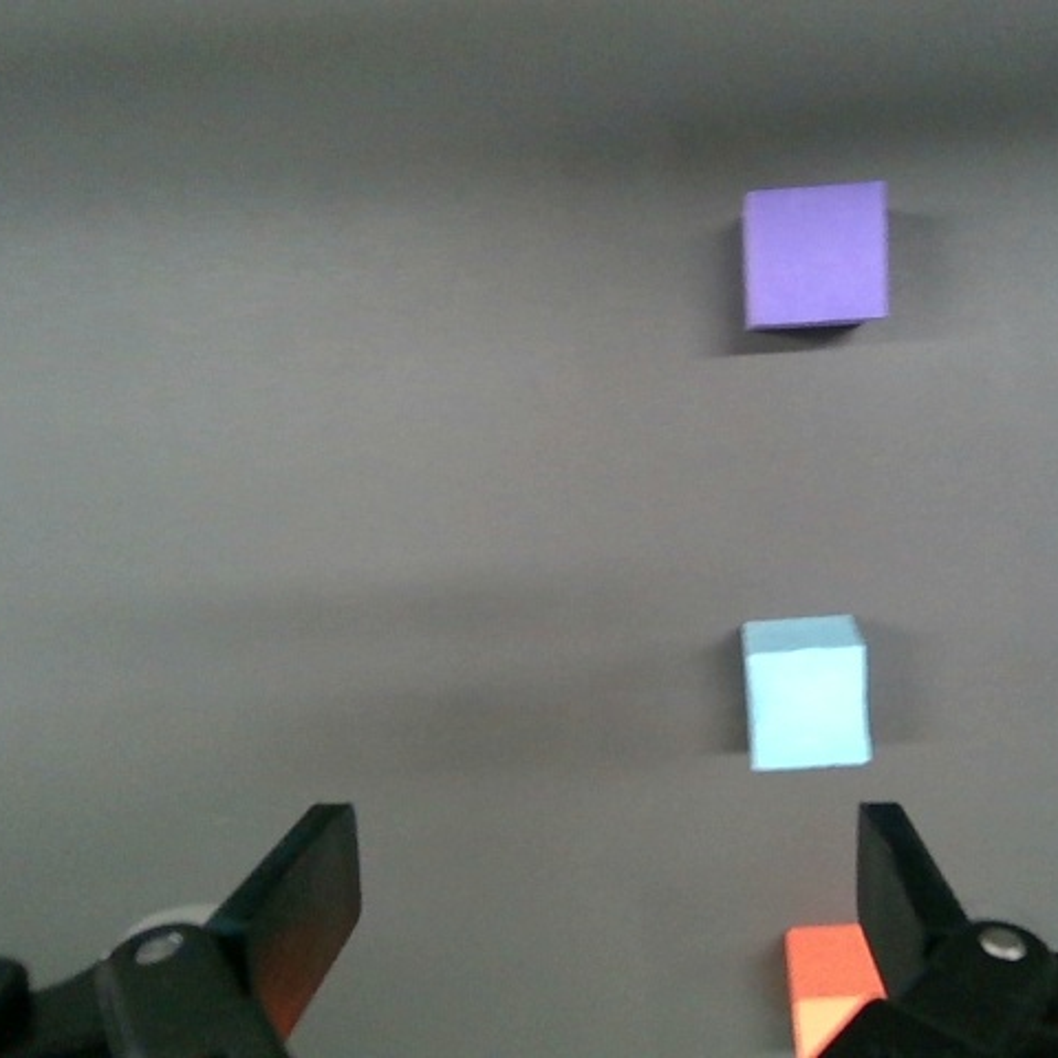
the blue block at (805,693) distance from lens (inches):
17
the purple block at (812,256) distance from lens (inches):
15
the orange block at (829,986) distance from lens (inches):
18
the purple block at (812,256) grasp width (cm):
7
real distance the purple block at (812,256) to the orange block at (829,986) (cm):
39
